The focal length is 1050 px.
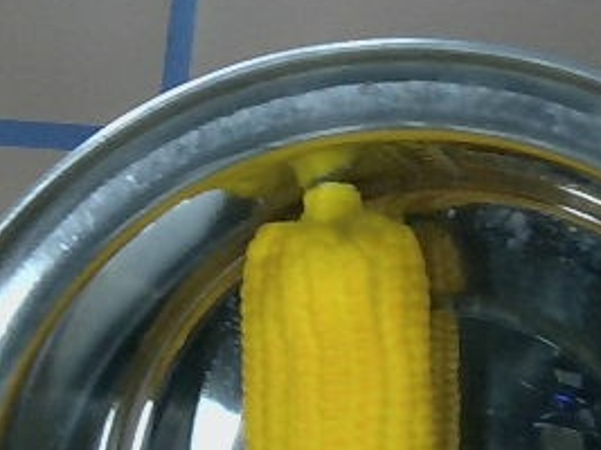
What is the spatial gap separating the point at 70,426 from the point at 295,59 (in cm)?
11.9

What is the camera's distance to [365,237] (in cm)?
25.5

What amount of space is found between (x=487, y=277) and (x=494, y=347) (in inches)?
0.82

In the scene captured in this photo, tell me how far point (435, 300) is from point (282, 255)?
0.157ft

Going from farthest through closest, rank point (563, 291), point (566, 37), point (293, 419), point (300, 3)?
point (300, 3), point (566, 37), point (563, 291), point (293, 419)

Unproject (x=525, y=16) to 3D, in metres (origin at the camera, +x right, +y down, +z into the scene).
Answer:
(0.075, -0.069, 0.342)

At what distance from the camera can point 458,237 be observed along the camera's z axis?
0.293 m

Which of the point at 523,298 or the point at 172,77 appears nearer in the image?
the point at 523,298

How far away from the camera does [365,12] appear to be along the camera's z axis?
35.7 cm

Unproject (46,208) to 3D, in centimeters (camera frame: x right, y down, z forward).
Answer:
(-5.8, -0.4, 24.3)

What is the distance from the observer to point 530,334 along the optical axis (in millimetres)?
297

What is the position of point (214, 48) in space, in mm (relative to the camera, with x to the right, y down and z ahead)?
(-30, -63, 371)

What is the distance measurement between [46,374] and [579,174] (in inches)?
5.43

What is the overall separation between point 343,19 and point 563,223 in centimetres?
12.3

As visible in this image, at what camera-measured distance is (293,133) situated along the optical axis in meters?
0.231

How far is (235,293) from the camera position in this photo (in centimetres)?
30.4

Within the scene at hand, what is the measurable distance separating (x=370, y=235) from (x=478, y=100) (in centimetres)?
5.1

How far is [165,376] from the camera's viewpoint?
0.304 m

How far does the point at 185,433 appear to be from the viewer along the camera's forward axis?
312 mm

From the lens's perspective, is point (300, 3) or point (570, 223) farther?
point (300, 3)

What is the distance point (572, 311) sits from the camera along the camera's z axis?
288 mm

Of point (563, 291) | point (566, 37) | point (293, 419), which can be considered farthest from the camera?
point (566, 37)
